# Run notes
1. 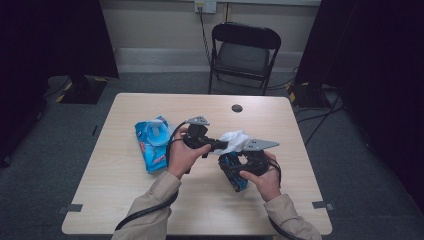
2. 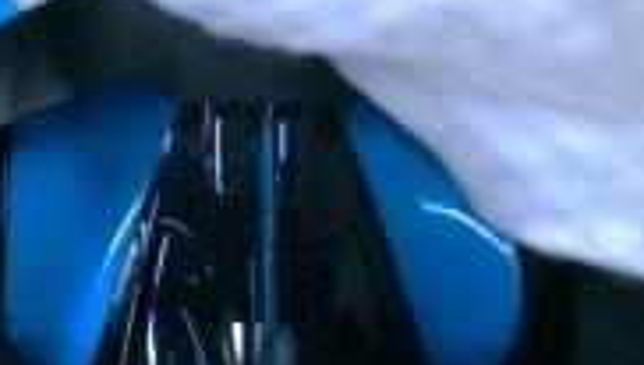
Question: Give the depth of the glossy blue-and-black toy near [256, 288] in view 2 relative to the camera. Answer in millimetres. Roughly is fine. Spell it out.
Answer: Seventy-six millimetres.

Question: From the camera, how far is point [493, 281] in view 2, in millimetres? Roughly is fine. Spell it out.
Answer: Seventy-seven millimetres.

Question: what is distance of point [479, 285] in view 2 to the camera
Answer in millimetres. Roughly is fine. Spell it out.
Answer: Seventy-seven millimetres.

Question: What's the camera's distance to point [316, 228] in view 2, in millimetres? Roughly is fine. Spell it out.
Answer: Seventy-seven millimetres.

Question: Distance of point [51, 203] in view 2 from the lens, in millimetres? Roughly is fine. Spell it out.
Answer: Seventy-two millimetres.

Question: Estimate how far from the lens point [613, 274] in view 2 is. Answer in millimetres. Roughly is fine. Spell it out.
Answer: Eighty-one millimetres.

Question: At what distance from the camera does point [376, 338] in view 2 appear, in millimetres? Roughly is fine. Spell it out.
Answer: Seventy-eight millimetres.

